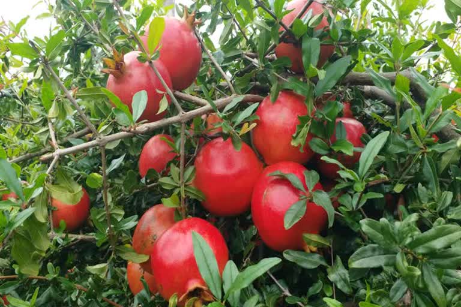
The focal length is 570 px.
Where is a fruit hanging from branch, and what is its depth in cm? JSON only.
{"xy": [179, 50], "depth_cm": 72.4}
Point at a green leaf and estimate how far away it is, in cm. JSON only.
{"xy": [207, 264], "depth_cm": 54.1}
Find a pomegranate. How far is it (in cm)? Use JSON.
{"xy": [279, 204], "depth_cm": 62.5}
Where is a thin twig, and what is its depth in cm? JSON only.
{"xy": [215, 63], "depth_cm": 72.1}
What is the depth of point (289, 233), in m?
0.621
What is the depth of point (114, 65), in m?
0.675
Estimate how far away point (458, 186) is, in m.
0.580
